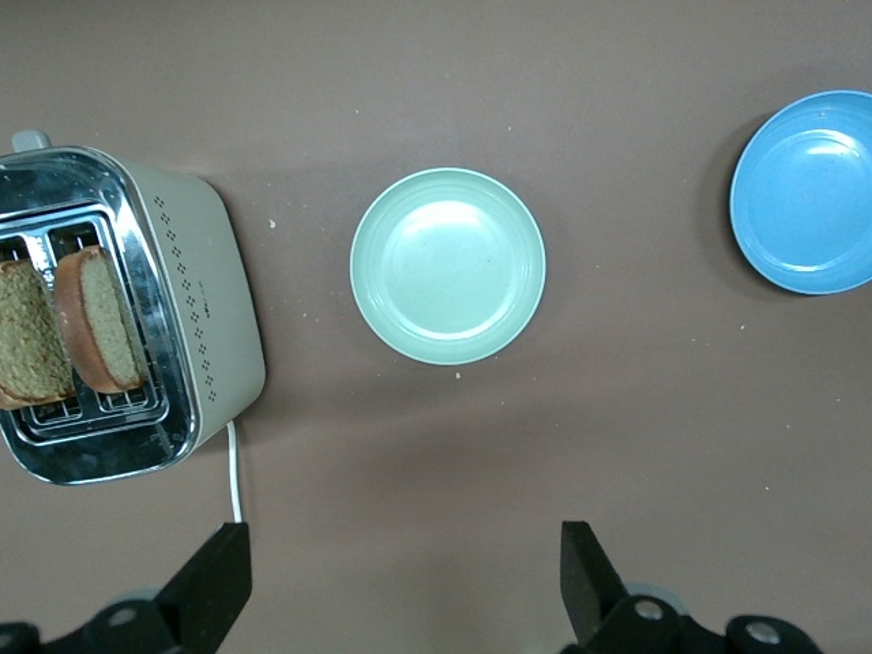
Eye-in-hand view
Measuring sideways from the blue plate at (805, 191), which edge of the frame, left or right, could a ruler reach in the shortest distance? Right.
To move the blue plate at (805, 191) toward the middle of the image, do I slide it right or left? Left.
